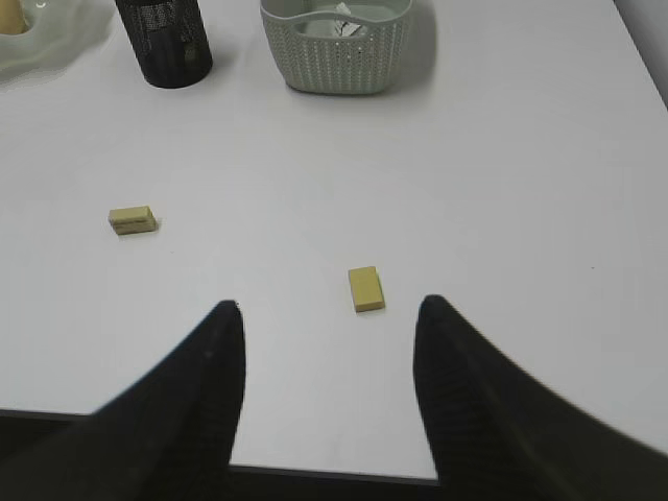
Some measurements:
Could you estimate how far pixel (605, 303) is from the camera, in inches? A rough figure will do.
That's 15 in.
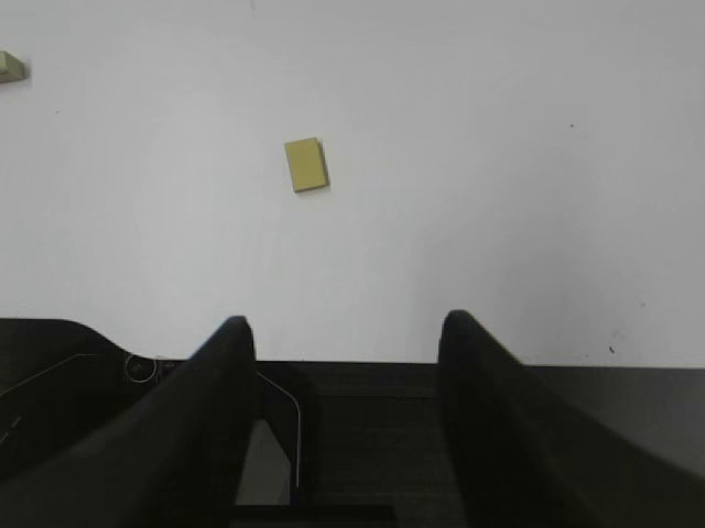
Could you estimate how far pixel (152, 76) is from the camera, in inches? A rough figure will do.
That's 14 in.
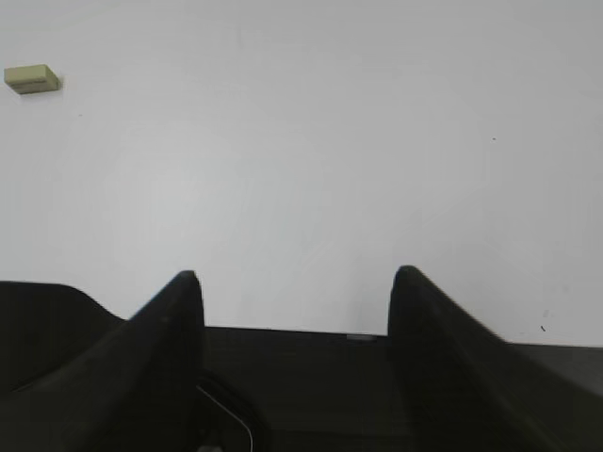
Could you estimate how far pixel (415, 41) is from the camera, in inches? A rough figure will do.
That's 15 in.
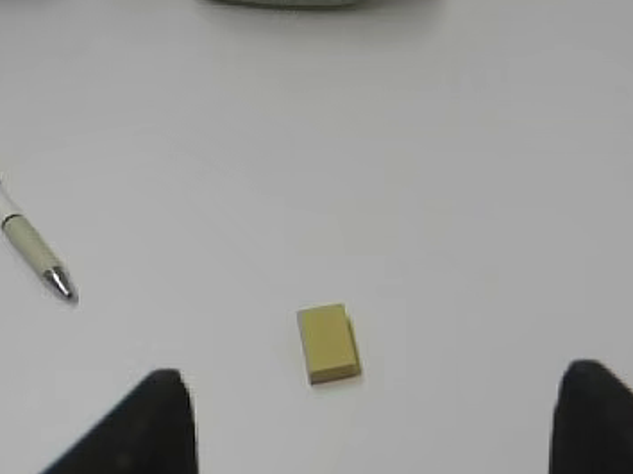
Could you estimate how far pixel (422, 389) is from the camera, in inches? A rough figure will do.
That's 15 in.
